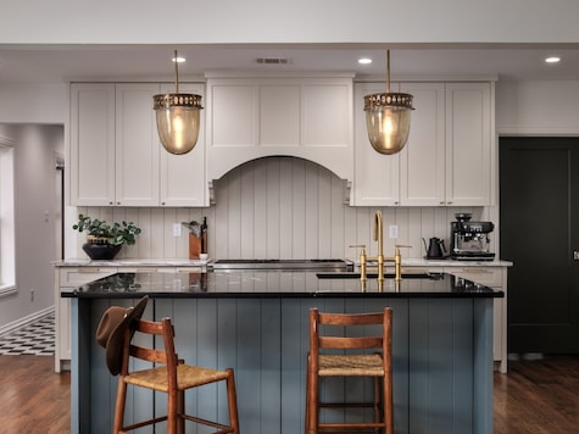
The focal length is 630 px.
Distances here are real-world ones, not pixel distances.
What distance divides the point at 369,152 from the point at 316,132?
1.70 feet

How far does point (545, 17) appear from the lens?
3.30 m

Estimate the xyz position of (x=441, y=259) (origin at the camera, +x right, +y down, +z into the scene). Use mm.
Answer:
(1320, 364, 5497)

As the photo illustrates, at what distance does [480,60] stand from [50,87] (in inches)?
148

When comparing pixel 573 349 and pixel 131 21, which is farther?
pixel 573 349

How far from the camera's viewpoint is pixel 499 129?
18.7ft

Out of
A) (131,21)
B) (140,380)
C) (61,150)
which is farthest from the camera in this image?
(61,150)

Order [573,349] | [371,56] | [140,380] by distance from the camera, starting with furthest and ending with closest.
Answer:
[573,349], [371,56], [140,380]

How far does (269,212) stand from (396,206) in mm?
1143

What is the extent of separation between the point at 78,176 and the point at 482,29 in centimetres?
364

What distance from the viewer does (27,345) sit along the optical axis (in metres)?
6.17

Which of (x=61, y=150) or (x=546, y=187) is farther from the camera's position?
(x=61, y=150)

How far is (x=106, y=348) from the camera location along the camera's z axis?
2.76 m

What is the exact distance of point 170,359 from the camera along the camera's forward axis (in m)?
2.65

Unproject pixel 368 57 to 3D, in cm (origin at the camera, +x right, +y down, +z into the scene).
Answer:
(61, -123, 488)

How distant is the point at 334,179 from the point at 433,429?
285cm

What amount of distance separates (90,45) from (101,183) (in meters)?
2.36

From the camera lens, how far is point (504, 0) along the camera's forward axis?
329cm

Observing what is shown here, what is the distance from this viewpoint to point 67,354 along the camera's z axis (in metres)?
5.14

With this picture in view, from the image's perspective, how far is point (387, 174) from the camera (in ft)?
18.1

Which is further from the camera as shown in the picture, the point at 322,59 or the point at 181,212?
the point at 181,212

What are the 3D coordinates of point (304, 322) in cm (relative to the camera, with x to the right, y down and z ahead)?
(8, 56, 337)

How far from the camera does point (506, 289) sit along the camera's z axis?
5.42 meters
